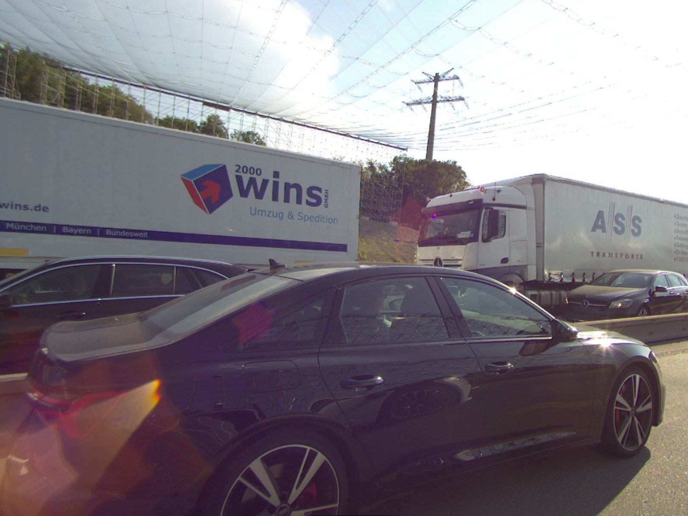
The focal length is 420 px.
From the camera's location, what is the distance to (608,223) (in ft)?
45.8

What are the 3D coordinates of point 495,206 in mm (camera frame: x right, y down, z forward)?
(4058, -1336, 11275)

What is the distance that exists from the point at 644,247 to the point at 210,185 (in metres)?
15.6

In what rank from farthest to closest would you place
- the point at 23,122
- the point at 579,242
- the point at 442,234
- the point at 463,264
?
the point at 579,242
the point at 442,234
the point at 463,264
the point at 23,122

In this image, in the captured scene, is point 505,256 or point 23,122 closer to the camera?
point 23,122

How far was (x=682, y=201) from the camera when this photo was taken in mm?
17055

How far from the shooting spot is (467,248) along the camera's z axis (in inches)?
426

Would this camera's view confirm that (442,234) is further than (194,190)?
Yes

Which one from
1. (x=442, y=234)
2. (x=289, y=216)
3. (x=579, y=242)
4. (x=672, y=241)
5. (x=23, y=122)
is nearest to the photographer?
(x=23, y=122)

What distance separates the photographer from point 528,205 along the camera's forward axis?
39.2 feet

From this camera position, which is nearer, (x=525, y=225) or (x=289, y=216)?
(x=289, y=216)

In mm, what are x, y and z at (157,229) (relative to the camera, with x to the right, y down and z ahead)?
(-3280, -478, 7552)

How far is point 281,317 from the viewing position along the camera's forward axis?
3078mm

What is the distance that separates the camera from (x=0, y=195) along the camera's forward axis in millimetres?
6437

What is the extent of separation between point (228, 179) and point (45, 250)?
3.11 metres

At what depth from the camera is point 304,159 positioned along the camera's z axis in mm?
8909

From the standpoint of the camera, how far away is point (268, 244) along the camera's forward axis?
28.0 ft

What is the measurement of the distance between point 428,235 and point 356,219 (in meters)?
3.26

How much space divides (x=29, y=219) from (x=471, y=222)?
11.2 meters

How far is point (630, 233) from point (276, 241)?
13.1 m

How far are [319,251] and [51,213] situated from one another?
4.71 metres

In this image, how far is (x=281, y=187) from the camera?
28.4ft

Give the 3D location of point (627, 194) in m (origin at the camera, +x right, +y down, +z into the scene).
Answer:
(10.09, -2.17, 14.81)
